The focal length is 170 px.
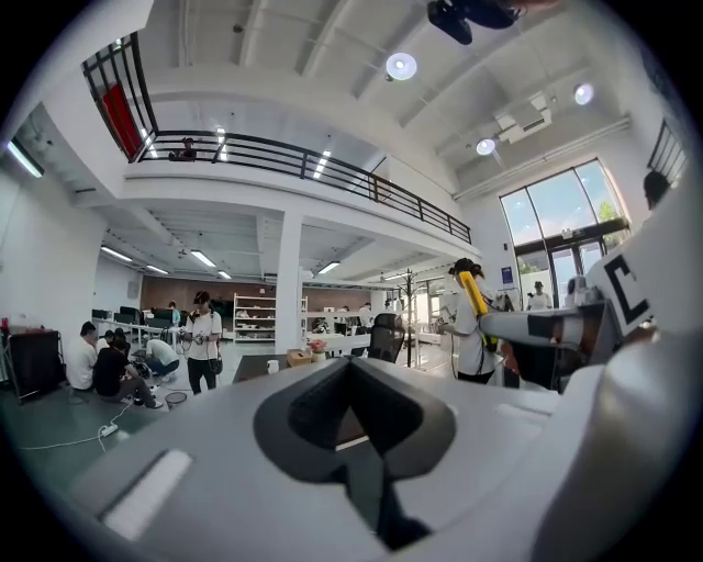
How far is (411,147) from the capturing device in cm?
355.1

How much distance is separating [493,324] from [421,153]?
5.491m

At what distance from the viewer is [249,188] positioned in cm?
154.5

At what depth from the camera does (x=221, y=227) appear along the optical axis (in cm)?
238.5

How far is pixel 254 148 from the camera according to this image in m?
1.765

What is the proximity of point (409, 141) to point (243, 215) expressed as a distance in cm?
446.0

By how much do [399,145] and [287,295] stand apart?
4.329m

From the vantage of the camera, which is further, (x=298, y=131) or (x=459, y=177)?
(x=459, y=177)

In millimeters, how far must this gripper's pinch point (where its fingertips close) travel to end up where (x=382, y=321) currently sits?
1757

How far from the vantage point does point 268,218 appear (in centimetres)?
231.0

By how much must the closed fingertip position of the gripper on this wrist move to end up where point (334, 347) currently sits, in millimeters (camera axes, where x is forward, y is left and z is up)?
(1803, 175, -753)

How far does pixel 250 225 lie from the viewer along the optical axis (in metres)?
2.465

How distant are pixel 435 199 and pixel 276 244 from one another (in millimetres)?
4320

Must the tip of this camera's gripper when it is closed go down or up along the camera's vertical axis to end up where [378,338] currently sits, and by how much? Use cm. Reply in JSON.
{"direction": "down", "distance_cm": 58.6}

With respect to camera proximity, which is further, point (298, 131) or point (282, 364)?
point (298, 131)

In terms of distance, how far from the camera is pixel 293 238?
1739 millimetres

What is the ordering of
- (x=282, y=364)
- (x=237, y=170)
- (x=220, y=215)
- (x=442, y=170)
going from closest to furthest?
(x=282, y=364) → (x=237, y=170) → (x=220, y=215) → (x=442, y=170)

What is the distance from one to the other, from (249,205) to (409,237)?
2.351 m

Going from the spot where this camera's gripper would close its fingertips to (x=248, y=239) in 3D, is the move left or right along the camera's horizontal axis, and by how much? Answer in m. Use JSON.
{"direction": "left", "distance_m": 1.987}

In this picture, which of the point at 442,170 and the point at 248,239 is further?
the point at 442,170

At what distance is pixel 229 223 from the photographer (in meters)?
2.299

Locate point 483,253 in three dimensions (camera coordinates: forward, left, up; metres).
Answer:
(4.206, -4.140, 0.850)

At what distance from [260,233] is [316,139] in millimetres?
3657

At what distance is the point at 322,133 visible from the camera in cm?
367.9

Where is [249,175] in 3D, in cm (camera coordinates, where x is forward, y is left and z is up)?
(148.5, 108.2, 116.7)

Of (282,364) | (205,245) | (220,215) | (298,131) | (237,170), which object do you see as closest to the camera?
(282,364)

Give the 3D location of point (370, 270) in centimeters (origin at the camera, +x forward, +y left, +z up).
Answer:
(520.2, -71.0, 32.4)
